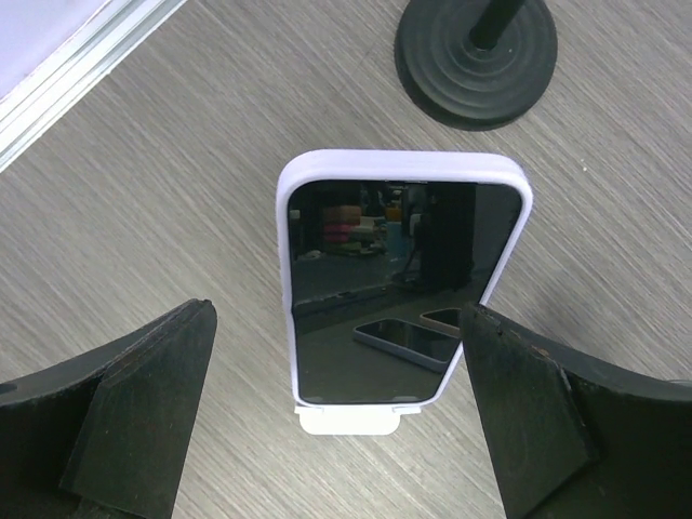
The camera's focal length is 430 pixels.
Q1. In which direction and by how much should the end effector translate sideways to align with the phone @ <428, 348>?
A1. About 3.8 centimetres to the right.

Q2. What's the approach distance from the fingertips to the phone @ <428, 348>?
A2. I'd say 0.6 centimetres.

